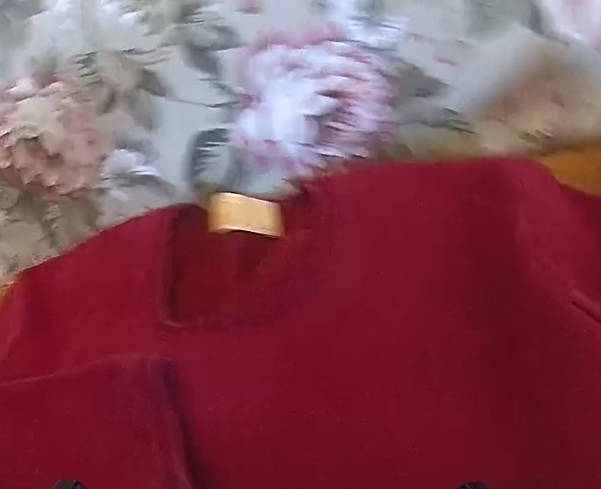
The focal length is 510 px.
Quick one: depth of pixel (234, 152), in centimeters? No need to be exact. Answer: Approximately 26 centimeters
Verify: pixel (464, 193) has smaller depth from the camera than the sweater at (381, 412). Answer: No
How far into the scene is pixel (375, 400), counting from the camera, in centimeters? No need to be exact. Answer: Approximately 16 centimeters
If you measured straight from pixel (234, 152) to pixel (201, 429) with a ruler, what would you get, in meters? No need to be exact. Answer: Approximately 0.15 meters
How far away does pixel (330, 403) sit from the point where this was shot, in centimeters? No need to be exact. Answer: Approximately 16 centimeters
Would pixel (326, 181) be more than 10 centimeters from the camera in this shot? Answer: Yes
